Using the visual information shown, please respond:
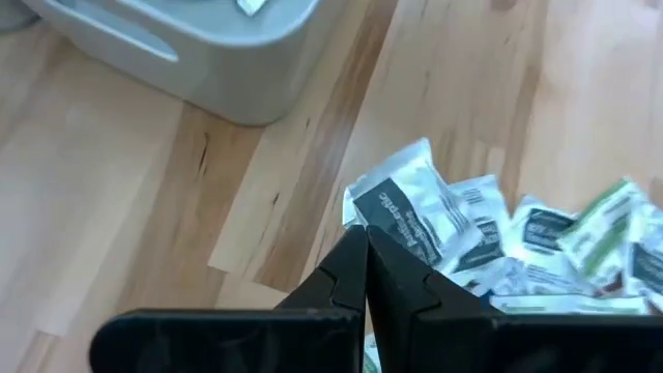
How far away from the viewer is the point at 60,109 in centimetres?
16.3

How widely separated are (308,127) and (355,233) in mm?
93

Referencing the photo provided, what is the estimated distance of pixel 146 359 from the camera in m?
0.036

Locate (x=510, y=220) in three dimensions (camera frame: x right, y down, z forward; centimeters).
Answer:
(9.6, 1.7, 18.1)

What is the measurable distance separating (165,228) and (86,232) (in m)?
0.034

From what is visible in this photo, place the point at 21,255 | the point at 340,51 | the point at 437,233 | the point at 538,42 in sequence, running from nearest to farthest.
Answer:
the point at 437,233
the point at 21,255
the point at 340,51
the point at 538,42

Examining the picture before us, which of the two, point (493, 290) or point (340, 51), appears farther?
point (340, 51)

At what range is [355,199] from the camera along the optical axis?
11.8 centimetres

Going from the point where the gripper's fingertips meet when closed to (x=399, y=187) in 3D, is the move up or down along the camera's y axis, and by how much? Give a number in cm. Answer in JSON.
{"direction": "up", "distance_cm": 2.0}

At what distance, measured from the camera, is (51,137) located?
15.9 cm

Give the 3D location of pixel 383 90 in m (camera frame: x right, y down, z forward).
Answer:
(0.028, -0.055, 0.189)

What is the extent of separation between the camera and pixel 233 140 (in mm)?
171

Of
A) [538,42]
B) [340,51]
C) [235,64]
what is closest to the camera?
[235,64]

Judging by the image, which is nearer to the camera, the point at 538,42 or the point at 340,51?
the point at 340,51

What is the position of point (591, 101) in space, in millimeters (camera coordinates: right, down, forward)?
(161, -55, 208)

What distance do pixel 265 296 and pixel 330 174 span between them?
6.8 centimetres

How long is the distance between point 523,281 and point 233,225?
5.89 inches

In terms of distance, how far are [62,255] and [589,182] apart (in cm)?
27.8

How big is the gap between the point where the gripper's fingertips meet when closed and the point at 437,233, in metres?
0.032

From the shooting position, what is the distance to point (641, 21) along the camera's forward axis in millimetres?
228

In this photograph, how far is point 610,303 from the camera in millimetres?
170

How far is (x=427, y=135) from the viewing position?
186mm

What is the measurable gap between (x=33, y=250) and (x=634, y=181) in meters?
0.320

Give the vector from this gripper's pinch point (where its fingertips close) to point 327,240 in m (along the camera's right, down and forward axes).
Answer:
(-0.013, 0.007, 0.057)

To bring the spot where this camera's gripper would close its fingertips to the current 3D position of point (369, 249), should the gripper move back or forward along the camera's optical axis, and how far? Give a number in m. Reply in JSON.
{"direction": "back", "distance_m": 0.020}

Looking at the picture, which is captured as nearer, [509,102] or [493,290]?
[493,290]

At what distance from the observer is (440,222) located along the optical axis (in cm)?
12.6
